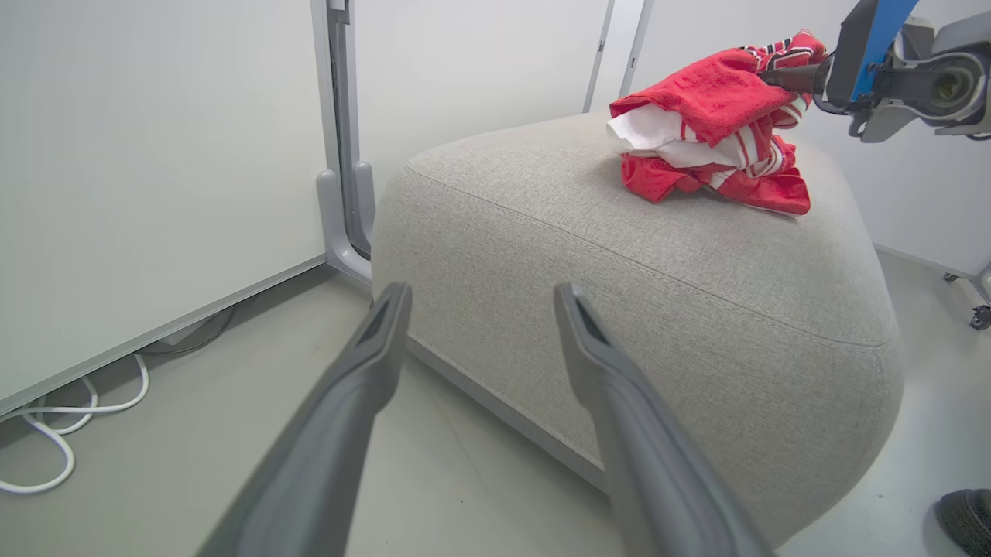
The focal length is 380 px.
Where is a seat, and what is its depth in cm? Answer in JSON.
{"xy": [619, 255], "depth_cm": 32.6}
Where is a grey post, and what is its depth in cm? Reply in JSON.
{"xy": [344, 155], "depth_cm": 71.0}
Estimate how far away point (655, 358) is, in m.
0.31
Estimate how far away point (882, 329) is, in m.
0.28
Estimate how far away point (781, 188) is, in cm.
38.0
